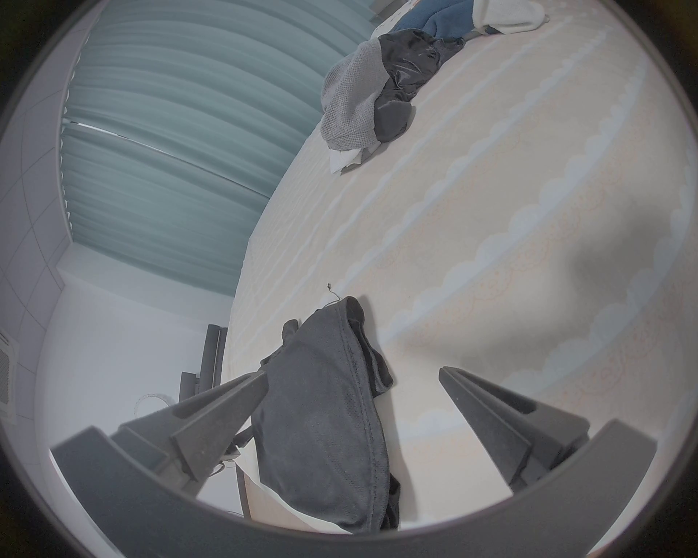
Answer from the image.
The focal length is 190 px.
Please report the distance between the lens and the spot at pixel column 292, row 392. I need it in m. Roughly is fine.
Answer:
0.19
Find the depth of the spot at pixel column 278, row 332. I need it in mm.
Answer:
333
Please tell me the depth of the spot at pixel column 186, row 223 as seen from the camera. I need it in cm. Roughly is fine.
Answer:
141
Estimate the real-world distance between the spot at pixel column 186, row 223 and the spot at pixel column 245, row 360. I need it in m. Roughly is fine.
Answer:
1.74
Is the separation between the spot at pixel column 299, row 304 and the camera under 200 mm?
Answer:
nope
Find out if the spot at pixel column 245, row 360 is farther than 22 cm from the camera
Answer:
yep
